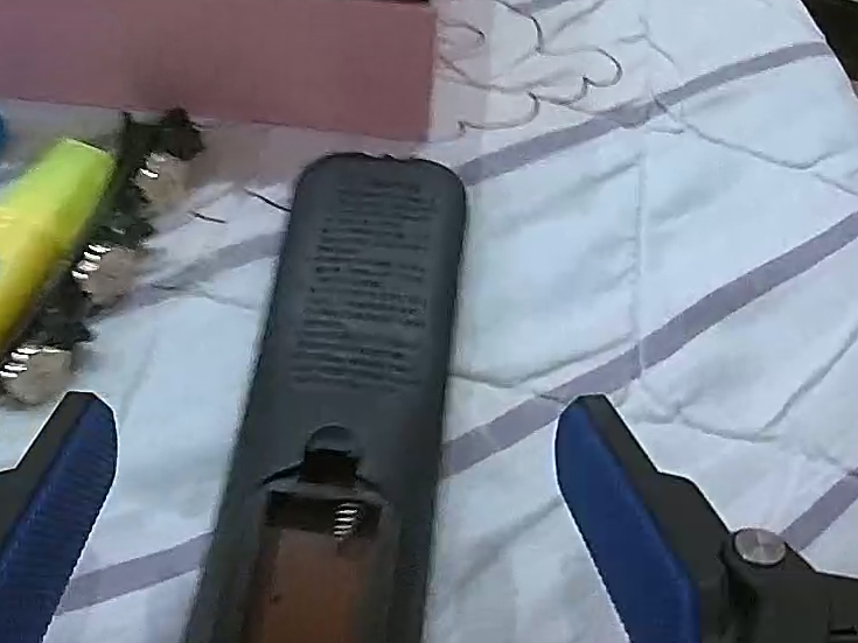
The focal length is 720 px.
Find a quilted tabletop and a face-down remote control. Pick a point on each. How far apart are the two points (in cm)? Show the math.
Quilted tabletop: at (636, 145), depth ≈ 19.9 cm
Face-down remote control: at (344, 355), depth ≈ 15.1 cm
Offset across the image ≈ 10.1 cm
Depth offset = 19.9 − 15.1 = 4.8 cm
Total distance = √(offset across the image² + depth offset²) = √(10.1² + 4.8²) = 11.2 cm
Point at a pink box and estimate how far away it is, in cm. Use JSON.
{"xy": [112, 41], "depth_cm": 19.6}
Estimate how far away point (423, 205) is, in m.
0.177
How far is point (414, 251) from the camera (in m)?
0.169
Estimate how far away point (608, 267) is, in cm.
17.3
